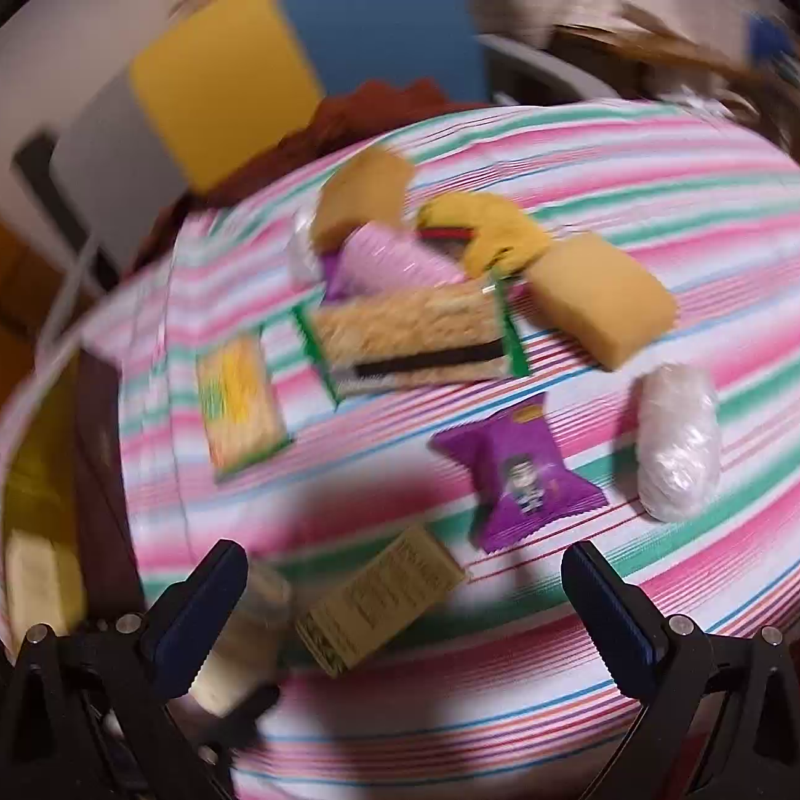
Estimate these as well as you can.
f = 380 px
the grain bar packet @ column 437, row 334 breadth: 0.048 meters
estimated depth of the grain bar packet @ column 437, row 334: 0.171 meters
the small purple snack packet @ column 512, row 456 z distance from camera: 0.148 meters
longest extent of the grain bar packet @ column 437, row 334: 0.096 meters
